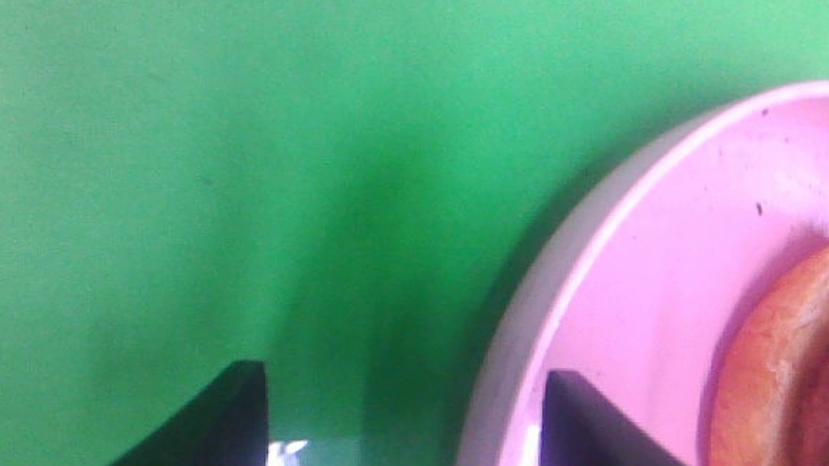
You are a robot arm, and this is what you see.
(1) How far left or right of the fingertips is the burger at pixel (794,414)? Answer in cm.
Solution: Laterally, the burger at pixel (794,414) lies away from the gripper tips by 9.2 centimeters right.
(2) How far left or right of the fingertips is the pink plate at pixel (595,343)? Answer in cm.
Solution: Laterally, the pink plate at pixel (595,343) lies away from the gripper tips by 4.3 centimeters right.
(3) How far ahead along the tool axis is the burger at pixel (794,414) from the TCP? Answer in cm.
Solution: Looking down the gripper's axis, the fingertips are behind the burger at pixel (794,414) by 4.2 centimeters.
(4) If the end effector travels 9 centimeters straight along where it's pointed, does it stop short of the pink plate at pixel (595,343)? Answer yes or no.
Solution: No.
